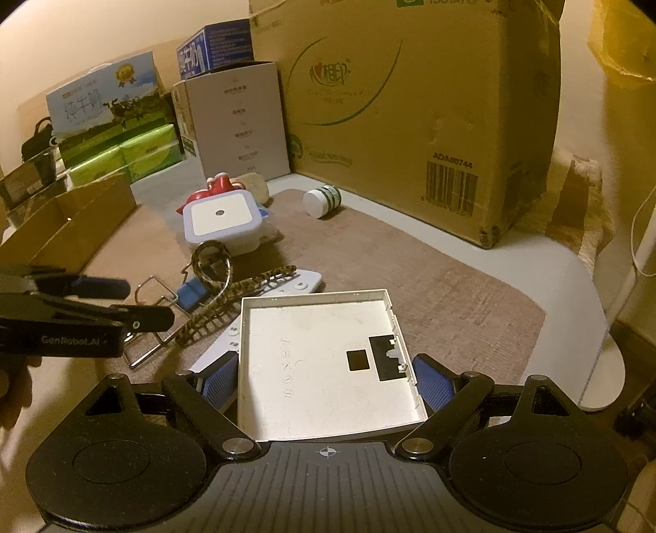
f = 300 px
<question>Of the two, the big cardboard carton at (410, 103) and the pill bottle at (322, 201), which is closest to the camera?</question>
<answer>the big cardboard carton</answer>
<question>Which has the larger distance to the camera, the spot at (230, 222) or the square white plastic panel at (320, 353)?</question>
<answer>the spot at (230, 222)</answer>
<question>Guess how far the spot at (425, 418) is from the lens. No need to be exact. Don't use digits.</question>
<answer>twelve centimetres</answer>
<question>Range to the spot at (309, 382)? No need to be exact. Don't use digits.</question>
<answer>thirteen centimetres</answer>
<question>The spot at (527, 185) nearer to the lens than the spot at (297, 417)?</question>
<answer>no</answer>
